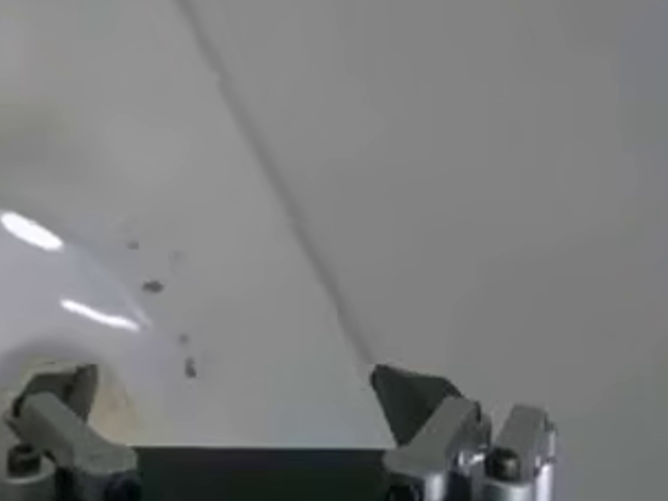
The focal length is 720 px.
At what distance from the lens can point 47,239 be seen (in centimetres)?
36.8

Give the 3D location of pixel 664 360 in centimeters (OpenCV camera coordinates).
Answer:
(18.2, 6.1, 44.7)

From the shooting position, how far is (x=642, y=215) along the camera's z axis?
1.426 feet

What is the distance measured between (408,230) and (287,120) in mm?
128

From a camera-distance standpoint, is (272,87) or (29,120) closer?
(29,120)

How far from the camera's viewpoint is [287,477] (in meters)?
0.158

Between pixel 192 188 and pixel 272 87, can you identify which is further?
pixel 272 87

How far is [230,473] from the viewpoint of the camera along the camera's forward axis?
0.158m

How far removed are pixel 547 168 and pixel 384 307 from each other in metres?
0.161

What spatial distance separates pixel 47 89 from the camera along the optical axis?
420mm

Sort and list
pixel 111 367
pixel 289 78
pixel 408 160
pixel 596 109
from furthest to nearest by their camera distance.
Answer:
pixel 289 78, pixel 408 160, pixel 596 109, pixel 111 367

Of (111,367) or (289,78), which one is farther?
(289,78)

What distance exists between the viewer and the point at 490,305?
507mm

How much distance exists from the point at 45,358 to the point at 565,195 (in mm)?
314

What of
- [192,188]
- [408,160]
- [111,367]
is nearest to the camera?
[111,367]

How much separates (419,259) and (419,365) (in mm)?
80

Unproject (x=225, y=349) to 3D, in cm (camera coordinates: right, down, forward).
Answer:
(-6.8, 6.1, 44.7)

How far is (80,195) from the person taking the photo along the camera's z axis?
412 millimetres

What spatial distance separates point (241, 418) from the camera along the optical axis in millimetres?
437

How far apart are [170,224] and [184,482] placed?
312mm

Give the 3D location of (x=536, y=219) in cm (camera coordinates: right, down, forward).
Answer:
(12.2, -2.0, 47.3)

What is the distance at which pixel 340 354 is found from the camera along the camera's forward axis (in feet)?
1.683

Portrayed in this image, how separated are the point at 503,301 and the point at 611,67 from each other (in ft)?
0.523
